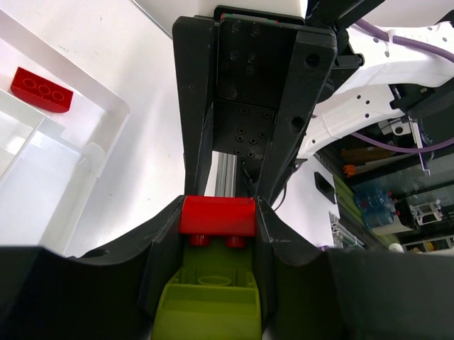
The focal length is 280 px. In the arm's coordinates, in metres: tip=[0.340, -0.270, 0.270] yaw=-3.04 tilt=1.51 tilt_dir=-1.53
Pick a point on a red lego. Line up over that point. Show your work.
Red lego: pixel (216, 216)
Spot straight below the gripper: (52, 279)
Error right in the image ≈ -0.016 m, after correcting for the viewing angle (in raw pixels, the point is right of the landing spot)
Error up in the image ≈ -0.019 m, after correcting for the viewing angle (in raw pixels, the point is above the landing spot)
Image right, in the arm's axes = (cos(yaw), sin(yaw)) = (cos(-3.04), sin(-3.04)) = (-0.995, -0.101)
Image up, in the arm's axes = (-sin(yaw), cos(yaw)) = (0.101, -0.995)
Move = error right * image right + error up * image up = -0.016 * (-0.995, -0.101) + (-0.019) * (0.101, -0.995) = (0.014, 0.021) m
Goal = tip + move = (0.340, -0.270) + (0.014, 0.021) = (0.354, -0.249) m
Length of the move = sqrt(0.014^2 + 0.021^2) = 0.025 m
Already lined up (within 0.02 m)? 0.025 >= 0.02, so no
